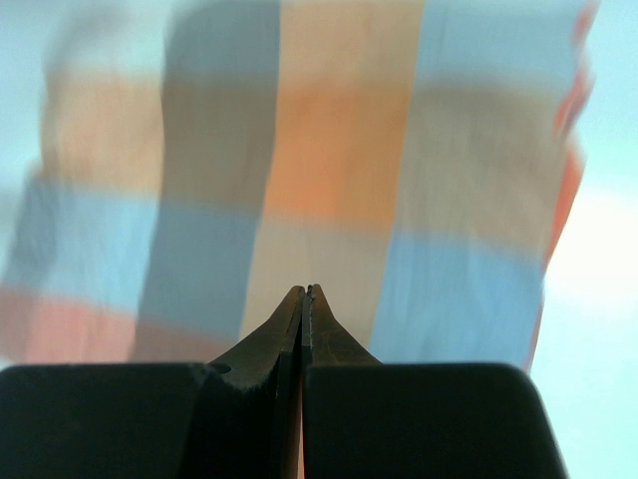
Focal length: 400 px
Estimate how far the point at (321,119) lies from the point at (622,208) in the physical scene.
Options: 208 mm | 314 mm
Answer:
208 mm
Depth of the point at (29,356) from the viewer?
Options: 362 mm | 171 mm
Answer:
362 mm
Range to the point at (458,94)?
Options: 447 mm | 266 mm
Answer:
266 mm
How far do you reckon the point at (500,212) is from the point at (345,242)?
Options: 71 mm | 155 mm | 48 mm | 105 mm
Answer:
105 mm
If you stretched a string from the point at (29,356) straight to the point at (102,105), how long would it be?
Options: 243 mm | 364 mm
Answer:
243 mm
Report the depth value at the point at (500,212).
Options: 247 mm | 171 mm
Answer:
247 mm
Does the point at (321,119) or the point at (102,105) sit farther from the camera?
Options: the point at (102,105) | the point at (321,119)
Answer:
the point at (102,105)
